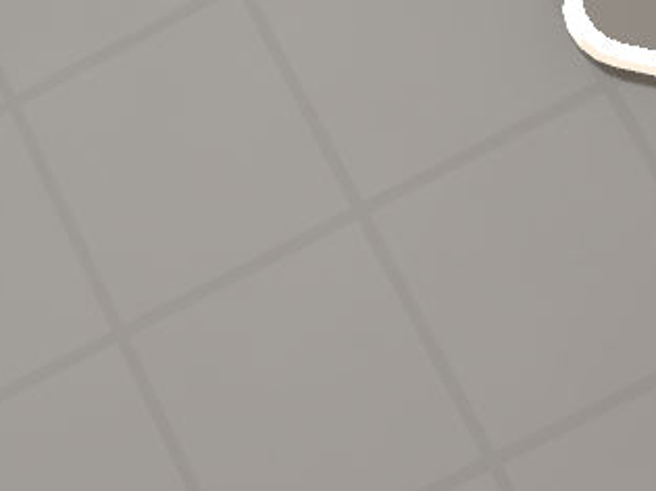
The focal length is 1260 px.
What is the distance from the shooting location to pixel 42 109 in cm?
21.5

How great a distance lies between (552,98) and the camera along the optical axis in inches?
8.23

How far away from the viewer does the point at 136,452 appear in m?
0.207

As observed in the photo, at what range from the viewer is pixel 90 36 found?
8.51 inches

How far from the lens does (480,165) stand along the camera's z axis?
0.209 metres

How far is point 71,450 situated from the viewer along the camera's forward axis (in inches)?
8.19

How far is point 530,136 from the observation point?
0.684 feet

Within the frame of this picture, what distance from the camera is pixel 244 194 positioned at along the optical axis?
21.1 centimetres

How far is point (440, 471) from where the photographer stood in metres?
0.203

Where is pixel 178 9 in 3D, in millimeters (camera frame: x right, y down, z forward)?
(-26, -41, 215)
